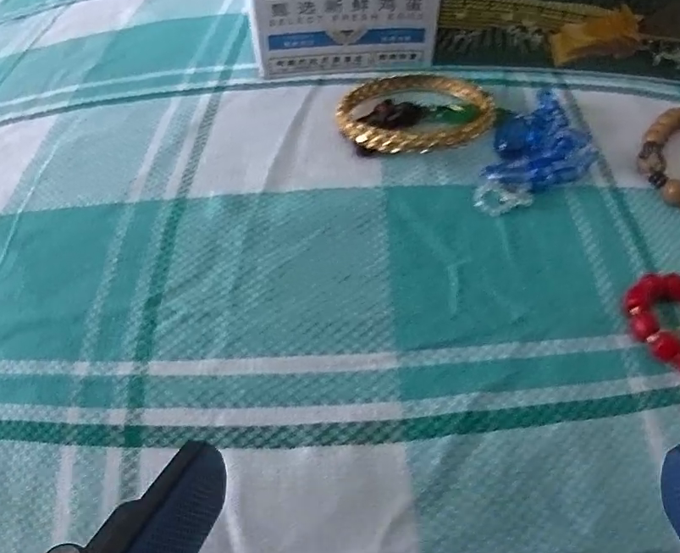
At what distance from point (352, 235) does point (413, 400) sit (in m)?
0.06

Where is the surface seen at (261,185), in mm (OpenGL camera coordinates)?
(-30, 34, -195)

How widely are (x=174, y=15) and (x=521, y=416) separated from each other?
31.4 cm

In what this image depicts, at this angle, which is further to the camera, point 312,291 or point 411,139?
point 411,139

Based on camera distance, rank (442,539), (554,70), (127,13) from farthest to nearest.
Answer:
(127,13), (554,70), (442,539)

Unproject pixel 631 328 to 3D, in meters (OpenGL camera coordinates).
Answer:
(0.092, -0.016, -0.148)

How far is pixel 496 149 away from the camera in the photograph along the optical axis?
0.20 metres

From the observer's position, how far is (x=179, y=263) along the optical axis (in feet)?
0.57

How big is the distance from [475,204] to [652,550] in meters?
0.13

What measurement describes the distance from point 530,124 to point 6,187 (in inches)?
9.34

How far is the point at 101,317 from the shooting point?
0.527 feet

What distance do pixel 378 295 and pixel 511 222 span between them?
0.06m

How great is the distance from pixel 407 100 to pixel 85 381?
17.6cm

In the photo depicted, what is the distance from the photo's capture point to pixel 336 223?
181 mm

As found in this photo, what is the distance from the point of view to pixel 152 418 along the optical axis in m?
0.14

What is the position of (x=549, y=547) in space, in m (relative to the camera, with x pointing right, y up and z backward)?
(0.050, -0.068, -0.111)

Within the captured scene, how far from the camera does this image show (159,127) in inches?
8.78

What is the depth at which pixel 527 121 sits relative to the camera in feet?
0.66

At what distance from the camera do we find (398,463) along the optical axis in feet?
0.42

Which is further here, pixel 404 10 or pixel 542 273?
pixel 404 10

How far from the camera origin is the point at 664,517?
11.1cm

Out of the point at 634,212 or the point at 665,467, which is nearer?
the point at 665,467

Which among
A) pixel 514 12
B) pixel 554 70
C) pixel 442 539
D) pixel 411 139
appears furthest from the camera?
pixel 554 70
